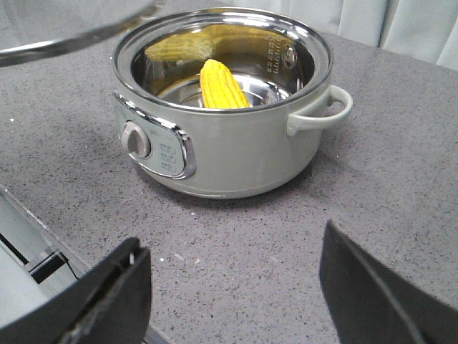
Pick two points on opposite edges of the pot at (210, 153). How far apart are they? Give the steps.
Actual span ~ 23.1 cm
Edges: (117, 116), (341, 88)
Span in the image = sqrt((341 - 117)**2 + (116 - 88)**2) = 226 px
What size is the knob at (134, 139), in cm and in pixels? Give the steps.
Actual span ~ 3.6 cm
Edges: (123, 128), (149, 154)
Span in the image = sqrt((149 - 123)**2 + (154 - 128)**2) = 37 px
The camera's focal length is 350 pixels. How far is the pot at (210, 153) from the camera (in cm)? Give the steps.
Distance = focal length * actual span / span in the image = 350 * 23.1 / 226 = 35.8 cm
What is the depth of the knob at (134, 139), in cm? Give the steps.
Distance = focal length * actual span / span in the image = 350 * 3.6 / 37 = 34.1 cm
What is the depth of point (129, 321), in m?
0.096
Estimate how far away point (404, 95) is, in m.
0.566
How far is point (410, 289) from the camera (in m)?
0.078
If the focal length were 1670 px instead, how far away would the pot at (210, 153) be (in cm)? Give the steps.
Distance = focal length * actual span / span in the image = 1670 * 23.1 / 226 = 170.7 cm
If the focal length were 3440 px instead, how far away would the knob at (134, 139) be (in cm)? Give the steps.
Distance = focal length * actual span / span in the image = 3440 * 3.6 / 37 = 334.7 cm
